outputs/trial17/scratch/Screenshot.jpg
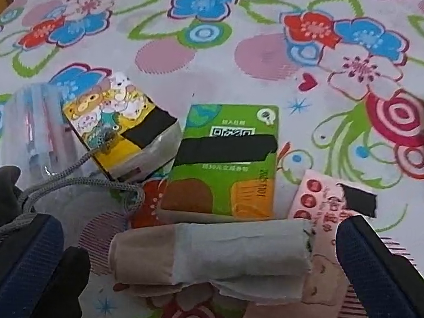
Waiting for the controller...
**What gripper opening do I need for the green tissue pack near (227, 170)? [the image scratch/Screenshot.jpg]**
~2.0 in.

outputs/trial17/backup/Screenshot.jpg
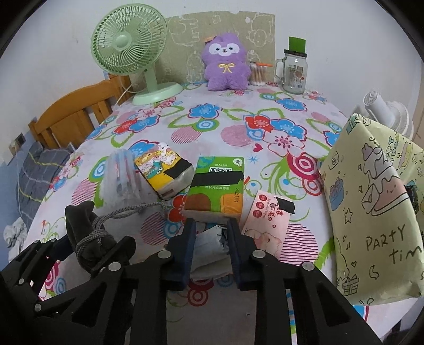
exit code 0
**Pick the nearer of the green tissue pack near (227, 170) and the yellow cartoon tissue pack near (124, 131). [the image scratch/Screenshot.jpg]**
The green tissue pack.

